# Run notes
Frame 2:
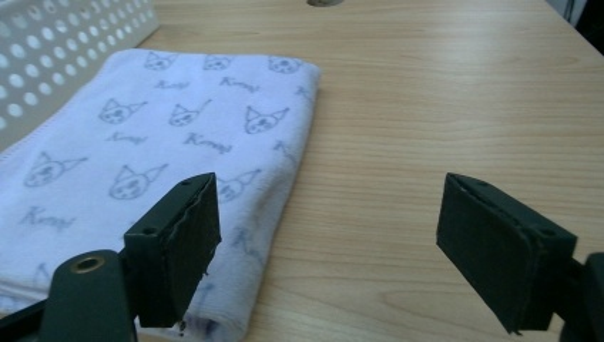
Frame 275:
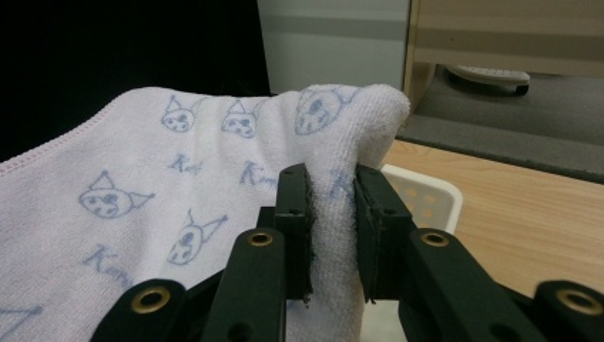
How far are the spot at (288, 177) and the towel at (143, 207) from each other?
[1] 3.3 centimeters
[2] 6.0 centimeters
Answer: [2]
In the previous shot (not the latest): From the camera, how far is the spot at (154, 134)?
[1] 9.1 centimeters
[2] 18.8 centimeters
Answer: [2]
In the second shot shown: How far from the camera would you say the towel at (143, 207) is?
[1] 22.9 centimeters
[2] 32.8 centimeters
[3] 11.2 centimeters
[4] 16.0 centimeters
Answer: [3]
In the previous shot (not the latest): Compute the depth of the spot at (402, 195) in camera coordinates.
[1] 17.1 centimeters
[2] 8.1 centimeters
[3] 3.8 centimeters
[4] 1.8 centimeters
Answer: [1]
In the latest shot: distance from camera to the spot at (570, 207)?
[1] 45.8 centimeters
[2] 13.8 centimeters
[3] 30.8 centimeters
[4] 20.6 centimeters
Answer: [3]
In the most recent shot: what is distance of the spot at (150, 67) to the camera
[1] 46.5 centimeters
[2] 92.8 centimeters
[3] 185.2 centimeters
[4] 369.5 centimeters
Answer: [2]
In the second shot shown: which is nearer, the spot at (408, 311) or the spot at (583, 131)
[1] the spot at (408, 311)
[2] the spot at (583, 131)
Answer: [1]
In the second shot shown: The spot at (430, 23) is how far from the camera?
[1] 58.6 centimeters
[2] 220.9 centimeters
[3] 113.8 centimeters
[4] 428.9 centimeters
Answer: [3]
